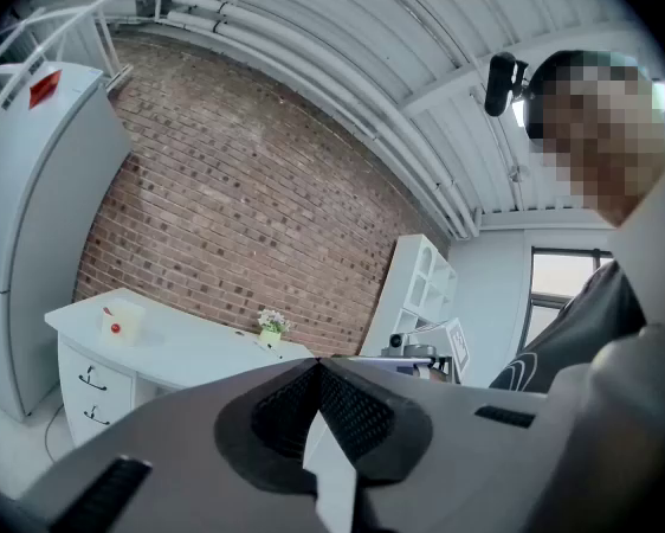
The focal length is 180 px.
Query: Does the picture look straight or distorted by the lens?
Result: It looks distorted, with strong fisheye curving.
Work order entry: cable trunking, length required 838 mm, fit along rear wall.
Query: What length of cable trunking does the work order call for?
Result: The work order calls for 838 mm of cable trunking.
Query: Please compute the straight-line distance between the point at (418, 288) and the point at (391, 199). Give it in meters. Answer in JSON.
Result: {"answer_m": 0.90}
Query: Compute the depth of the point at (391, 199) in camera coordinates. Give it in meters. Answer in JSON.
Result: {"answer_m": 1.70}
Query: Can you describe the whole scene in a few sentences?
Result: A tilted wide-angle view shows a room with a brown brick wall, a white ceiling with pipes, and white furniture including a desk with drawers and a shelving unit. A small pot of flowers sits on the desk, and a person in a dark top with a pixelated face is at the right near a window. Dark gripper jaws fill the bottom centre of the view.
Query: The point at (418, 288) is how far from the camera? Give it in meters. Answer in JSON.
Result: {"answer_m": 1.47}
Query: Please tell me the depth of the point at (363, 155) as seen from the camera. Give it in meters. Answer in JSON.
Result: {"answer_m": 1.51}
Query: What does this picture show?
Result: It shows a wide-angle view over a gripper into a room with a brick wall, white furniture and a person whose face is pixelated.
